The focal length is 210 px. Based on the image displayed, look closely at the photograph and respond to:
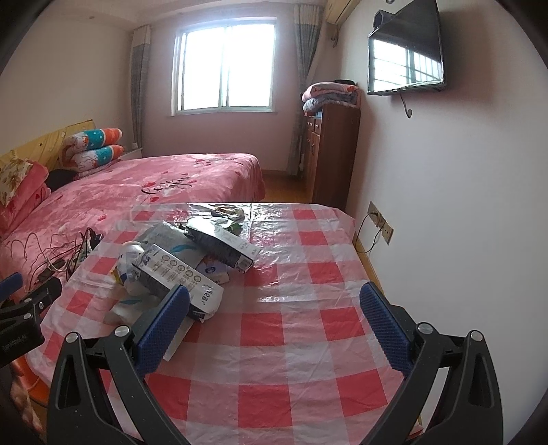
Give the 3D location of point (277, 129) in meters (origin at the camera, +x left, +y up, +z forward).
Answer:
(-0.030, 1.228, 2.481)

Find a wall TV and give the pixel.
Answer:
(404, 58)

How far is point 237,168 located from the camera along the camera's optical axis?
1302 mm

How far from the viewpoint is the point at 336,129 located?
1.455 meters

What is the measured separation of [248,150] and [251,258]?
252.9cm

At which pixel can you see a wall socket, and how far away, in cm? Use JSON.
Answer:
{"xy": [379, 222], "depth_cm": 112.6}

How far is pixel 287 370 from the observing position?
0.693 ft

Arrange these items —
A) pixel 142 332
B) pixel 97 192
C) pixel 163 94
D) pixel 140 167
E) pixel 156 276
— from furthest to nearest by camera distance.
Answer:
pixel 163 94 → pixel 140 167 → pixel 97 192 → pixel 156 276 → pixel 142 332

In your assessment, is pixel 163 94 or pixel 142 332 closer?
pixel 142 332

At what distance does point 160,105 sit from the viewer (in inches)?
90.15

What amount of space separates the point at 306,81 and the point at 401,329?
2.694 meters

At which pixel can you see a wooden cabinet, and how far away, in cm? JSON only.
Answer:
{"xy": [332, 154], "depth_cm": 156.6}

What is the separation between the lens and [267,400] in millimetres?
177

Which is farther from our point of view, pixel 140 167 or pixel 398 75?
pixel 140 167

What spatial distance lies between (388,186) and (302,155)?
1.644m

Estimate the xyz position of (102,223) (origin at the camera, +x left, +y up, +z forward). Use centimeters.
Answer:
(73.4, 1.7, 67.3)

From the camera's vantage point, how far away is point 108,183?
1.083 metres

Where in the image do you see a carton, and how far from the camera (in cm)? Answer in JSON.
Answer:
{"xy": [181, 277], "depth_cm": 26.8}

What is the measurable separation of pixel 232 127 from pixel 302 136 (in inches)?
35.63

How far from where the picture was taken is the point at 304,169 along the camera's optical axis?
7.643ft

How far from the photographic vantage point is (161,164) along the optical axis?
1474 mm
